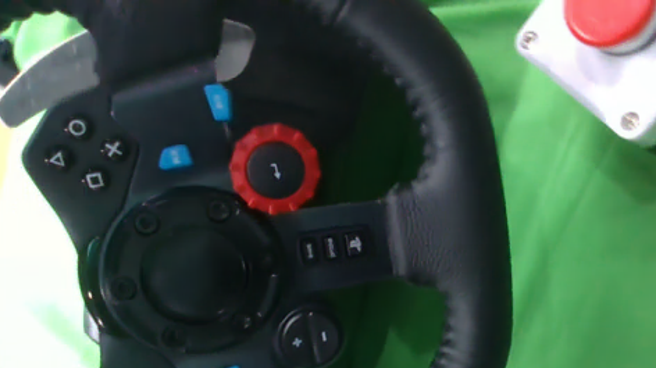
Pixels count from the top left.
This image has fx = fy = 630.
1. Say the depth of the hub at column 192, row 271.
~25.4 centimeters.
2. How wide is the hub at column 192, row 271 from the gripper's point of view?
~7.1 centimeters.
